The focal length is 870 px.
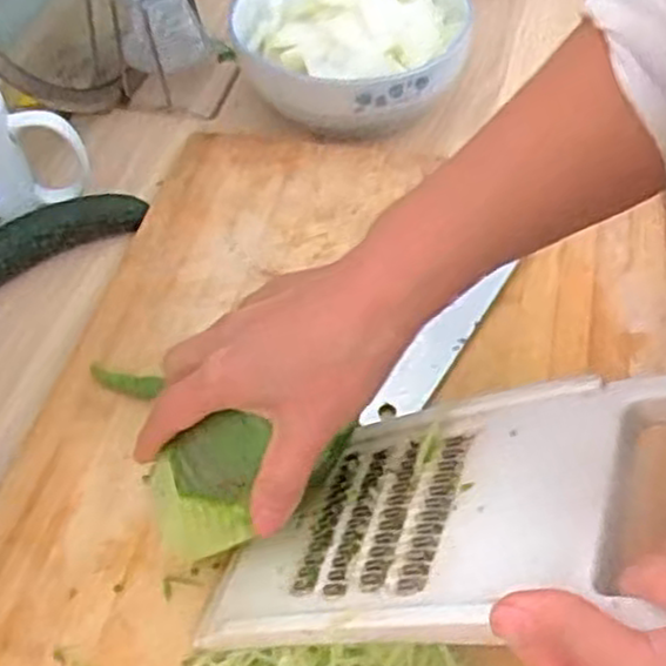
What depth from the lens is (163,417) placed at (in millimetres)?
369

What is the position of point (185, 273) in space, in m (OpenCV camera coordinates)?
(-0.095, -0.038, 0.562)

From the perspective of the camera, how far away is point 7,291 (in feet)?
1.858

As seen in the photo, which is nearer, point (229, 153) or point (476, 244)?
point (476, 244)

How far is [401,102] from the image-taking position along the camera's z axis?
62.1cm

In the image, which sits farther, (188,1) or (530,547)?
(188,1)

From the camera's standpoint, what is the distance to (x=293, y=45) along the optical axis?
626 mm

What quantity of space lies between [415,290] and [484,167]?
1.91 inches

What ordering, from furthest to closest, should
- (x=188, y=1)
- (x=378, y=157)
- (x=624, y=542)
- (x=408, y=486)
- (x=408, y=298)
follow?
(x=188, y=1)
(x=378, y=157)
(x=408, y=486)
(x=408, y=298)
(x=624, y=542)

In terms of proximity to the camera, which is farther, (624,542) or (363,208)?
(363,208)

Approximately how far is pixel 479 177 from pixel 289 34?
376 millimetres

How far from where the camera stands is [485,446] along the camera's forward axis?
34.0 centimetres

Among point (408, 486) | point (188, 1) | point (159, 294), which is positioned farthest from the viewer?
point (188, 1)

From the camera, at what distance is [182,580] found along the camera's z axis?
422 mm

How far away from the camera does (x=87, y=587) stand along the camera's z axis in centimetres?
42.2

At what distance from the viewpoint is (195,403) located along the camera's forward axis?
0.354 m

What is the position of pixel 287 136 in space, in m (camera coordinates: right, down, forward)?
(-0.034, -0.146, 0.656)

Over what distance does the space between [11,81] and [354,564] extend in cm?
42.3

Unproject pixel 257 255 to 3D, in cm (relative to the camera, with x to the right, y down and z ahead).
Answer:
(-4.9, -5.1, 57.3)

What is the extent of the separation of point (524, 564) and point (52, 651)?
23.4 cm

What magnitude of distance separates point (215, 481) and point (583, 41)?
0.219m

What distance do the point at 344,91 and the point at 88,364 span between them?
0.258 metres

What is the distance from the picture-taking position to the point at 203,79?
2.343ft
